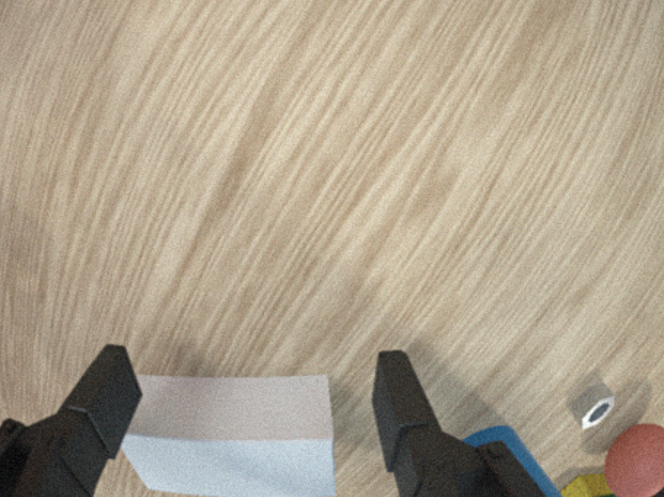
the spot at column 657, row 289 camera depth: 15 cm.
the nut at pixel column 591, row 401 camera depth: 17 cm.
the spot at column 98, row 181 camera depth: 11 cm.
the spot at column 334, row 152 camera depth: 11 cm.
the ball at pixel column 639, row 461 camera depth: 17 cm.
the box at pixel column 234, row 436 camera depth: 11 cm.
